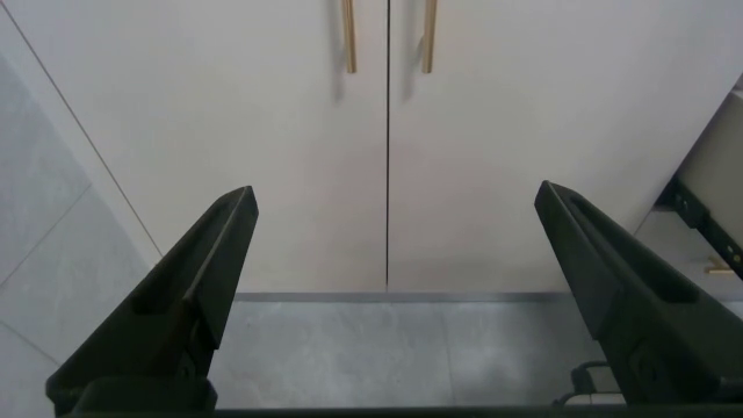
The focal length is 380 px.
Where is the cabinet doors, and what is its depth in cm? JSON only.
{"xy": [499, 151], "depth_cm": 45.1}
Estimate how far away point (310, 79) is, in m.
0.384
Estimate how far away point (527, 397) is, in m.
0.670
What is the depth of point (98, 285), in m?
0.498
